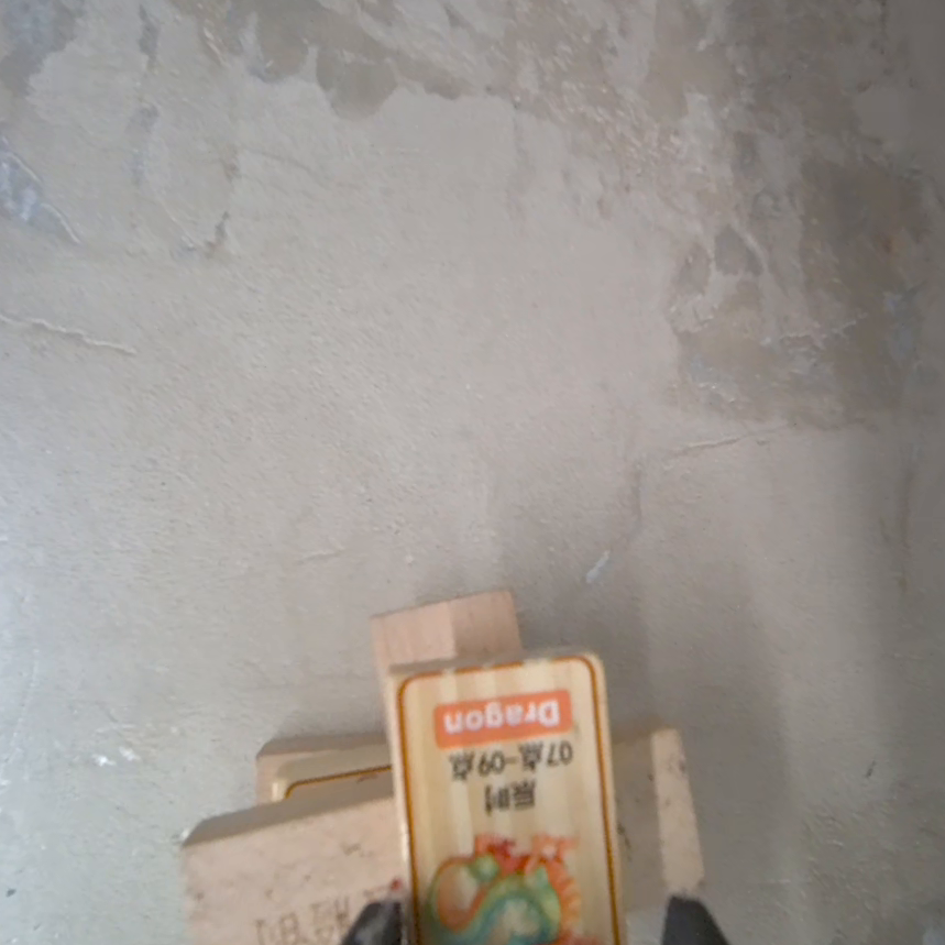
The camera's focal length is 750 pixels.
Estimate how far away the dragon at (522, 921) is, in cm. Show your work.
Actual size ≈ 1.9 cm
Edges: (435, 944), (581, 907)
Size in pixels = sqrt((581 - 435)^2 + (944 - 907)^2) = 151 px
Depth = focal length * actual size / size in pixels = 750 * 1.9 / 151 = 9.4 cm
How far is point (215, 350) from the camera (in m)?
0.176
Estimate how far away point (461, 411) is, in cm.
18.7
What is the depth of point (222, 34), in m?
0.180
